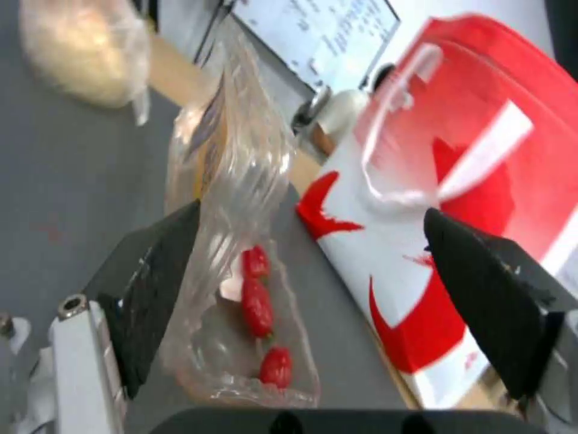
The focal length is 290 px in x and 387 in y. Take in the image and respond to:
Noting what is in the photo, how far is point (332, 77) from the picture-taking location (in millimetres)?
3106

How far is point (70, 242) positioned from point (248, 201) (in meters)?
0.109

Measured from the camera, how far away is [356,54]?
3.085 m

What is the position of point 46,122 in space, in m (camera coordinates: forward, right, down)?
(0.215, -0.181, -0.054)

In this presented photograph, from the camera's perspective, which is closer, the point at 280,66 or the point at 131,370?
the point at 131,370

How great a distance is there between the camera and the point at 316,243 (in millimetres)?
452

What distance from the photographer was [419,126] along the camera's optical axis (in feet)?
0.966

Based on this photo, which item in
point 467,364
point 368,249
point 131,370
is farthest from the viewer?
point 368,249

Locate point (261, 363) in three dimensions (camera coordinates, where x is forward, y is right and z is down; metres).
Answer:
(0.203, -0.019, 0.076)

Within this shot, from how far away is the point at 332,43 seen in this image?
2929 millimetres

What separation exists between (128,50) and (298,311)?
24.3 cm

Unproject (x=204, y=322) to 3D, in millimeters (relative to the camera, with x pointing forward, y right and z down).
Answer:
(196, -57, 53)

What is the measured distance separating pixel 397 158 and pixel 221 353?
0.783 ft

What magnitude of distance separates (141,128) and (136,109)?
19 mm

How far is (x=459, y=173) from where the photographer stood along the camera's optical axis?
0.824 ft

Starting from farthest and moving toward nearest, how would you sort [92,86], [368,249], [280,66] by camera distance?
[280,66] > [368,249] > [92,86]

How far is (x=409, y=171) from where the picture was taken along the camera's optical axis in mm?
307

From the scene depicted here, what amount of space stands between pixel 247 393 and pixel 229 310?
5.4cm

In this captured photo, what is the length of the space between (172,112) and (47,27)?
0.170m

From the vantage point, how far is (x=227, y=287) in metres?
0.226

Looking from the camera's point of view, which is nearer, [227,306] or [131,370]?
[131,370]

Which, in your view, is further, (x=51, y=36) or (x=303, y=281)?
(x=303, y=281)

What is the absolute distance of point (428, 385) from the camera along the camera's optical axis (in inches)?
13.08
